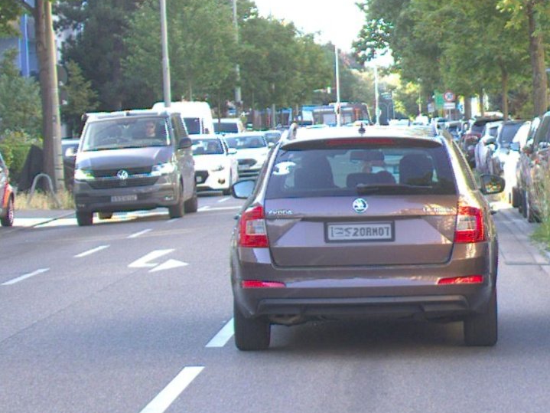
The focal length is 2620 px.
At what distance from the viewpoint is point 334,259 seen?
15.9m

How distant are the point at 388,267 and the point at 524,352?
4.24 feet

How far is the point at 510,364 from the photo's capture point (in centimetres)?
1612

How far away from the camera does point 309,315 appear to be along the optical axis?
52.4 ft

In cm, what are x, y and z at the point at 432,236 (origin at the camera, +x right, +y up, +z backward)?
(96, -18, -1590)

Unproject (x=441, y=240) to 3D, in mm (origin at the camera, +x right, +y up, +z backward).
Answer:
(1010, -206, -15896)

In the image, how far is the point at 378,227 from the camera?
625 inches

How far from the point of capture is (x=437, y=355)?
55.1 ft

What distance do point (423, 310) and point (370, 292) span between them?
34cm

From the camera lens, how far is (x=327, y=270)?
1593 cm

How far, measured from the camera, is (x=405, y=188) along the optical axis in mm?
15955

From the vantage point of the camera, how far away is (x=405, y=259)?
1588 centimetres

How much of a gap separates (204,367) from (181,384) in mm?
1130

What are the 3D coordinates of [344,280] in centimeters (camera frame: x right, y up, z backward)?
(42, -44, -1588)

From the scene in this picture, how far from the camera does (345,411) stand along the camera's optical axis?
13623 mm
